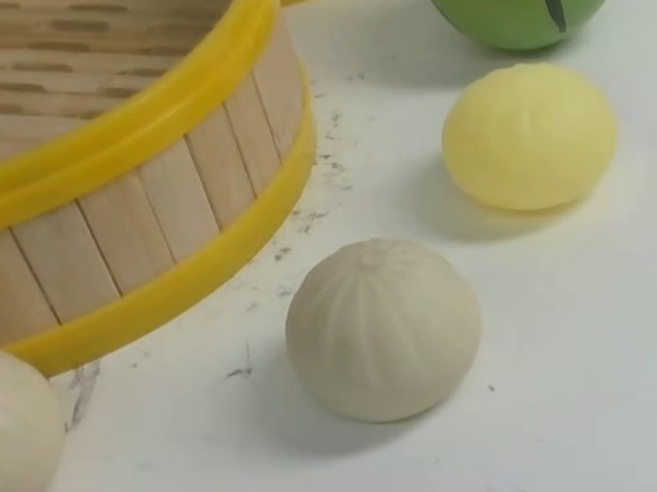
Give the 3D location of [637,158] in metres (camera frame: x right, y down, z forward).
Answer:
(0.099, -0.029, 0.362)

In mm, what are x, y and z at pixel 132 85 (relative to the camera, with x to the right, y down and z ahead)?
(-67, -55, 415)

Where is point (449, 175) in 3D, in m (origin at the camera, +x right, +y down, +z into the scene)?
(0.040, -0.024, 0.379)

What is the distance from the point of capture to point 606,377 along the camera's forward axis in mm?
291

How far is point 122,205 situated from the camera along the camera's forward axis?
32.6 cm

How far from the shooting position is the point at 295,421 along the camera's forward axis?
306 millimetres

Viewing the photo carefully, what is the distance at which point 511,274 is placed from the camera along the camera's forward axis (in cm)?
33.2

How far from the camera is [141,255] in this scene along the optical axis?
0.337 m

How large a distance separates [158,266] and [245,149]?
0.045 meters

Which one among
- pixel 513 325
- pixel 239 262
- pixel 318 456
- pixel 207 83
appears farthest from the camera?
pixel 239 262

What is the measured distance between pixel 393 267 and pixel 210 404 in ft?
0.231

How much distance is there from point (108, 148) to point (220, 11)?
0.453 feet

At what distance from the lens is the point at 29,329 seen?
333 mm

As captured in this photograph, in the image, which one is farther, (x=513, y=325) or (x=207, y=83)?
(x=207, y=83)

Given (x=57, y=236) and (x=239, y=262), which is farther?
(x=239, y=262)

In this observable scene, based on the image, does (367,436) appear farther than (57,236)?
No

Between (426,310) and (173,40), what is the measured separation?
0.194m

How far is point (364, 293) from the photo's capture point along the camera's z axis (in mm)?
282

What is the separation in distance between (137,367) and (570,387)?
4.97 inches

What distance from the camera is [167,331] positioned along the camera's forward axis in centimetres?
34.7

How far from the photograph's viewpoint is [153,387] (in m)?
0.330

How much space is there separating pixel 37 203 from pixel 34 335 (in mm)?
43

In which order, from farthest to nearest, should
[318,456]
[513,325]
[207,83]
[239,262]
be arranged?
1. [239,262]
2. [207,83]
3. [513,325]
4. [318,456]
